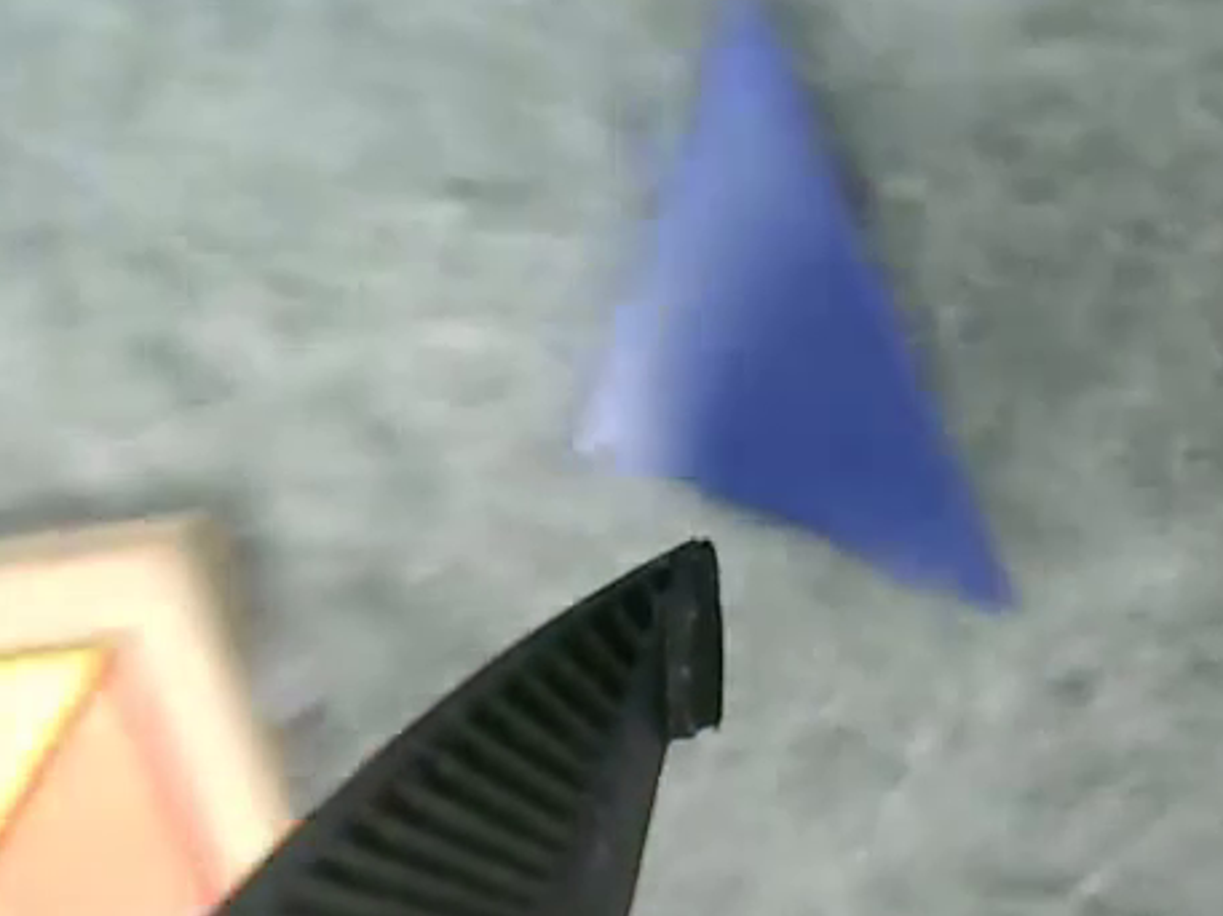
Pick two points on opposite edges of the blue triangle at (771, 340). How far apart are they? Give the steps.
Actual size ≈ 3.6 cm
Endpoints: (590, 415), (885, 293)
Apparent size = √((885 − 590)² + (415 − 293)²) = 319 px
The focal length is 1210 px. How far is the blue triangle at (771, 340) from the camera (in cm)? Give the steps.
Distance = focal length × actual size ÷ apparent size = 1210 × 3.6 ÷ 319 = 13.7 cm
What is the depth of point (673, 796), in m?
0.155
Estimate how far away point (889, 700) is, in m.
0.150
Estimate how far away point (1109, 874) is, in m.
0.157
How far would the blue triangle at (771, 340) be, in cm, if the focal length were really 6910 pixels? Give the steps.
Distance = focal length × actual size ÷ apparent size = 6910 × 3.6 ÷ 319 = 78.0 cm
